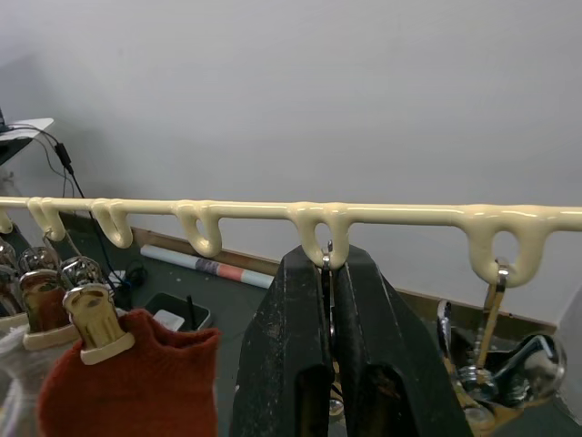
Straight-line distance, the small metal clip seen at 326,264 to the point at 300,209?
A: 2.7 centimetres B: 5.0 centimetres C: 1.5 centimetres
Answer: C
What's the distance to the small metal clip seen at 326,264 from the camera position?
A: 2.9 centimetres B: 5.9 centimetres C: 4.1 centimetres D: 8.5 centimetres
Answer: D
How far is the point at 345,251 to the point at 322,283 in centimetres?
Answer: 0.9 centimetres
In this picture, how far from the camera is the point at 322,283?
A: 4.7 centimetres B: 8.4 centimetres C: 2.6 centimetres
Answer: B
